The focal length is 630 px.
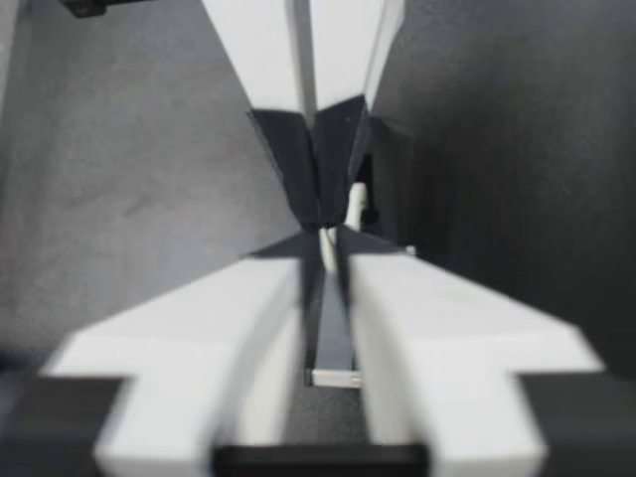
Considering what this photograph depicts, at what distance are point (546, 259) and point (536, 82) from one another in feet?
0.385

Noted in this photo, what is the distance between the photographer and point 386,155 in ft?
1.203

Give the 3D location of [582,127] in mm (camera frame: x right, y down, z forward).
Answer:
(166, -75, 392)

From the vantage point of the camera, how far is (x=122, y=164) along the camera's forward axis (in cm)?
47.5

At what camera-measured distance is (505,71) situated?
1.362 feet

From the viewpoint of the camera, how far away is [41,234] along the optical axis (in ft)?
1.570

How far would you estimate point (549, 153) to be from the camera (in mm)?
394

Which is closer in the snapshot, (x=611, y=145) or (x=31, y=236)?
(x=611, y=145)

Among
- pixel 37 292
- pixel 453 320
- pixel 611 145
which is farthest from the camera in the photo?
pixel 37 292

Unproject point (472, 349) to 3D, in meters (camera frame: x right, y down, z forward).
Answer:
(0.016, 0.010, 0.065)

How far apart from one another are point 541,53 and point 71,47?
0.364m

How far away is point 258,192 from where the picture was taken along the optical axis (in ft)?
1.443

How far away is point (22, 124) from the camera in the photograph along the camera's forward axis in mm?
510

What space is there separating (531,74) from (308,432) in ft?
0.882

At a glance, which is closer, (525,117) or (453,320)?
(453,320)

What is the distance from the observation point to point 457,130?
41.4 centimetres

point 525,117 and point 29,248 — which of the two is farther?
point 29,248

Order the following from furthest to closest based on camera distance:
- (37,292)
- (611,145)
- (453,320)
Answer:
(37,292) → (611,145) → (453,320)

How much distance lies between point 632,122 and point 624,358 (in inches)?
5.63

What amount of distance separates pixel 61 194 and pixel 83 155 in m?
0.034

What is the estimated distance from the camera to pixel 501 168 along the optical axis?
40.0 centimetres

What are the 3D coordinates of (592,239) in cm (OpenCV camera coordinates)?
(16.4, -0.5, 37.4)

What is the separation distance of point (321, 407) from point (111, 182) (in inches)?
9.11
